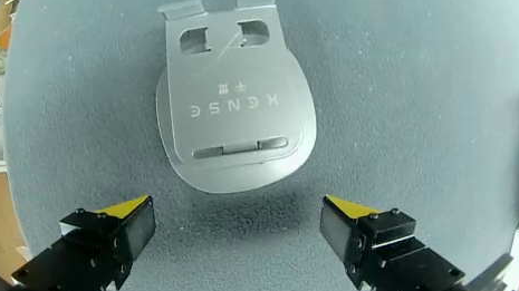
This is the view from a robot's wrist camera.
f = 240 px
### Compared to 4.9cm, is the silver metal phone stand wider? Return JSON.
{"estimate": true}

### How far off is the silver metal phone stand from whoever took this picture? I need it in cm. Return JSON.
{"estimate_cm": 10.7}

